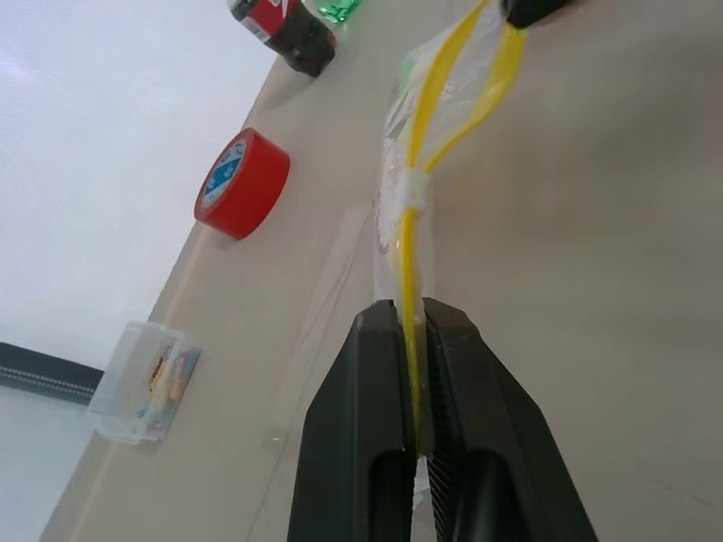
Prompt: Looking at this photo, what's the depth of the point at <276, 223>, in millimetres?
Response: around 409 mm

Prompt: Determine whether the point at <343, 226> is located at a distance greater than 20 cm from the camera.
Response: yes

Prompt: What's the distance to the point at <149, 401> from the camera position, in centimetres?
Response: around 38.1 cm

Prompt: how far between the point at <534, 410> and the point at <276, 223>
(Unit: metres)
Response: around 0.365 m

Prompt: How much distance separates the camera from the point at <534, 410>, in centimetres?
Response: around 6.6 cm

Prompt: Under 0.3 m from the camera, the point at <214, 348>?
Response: no

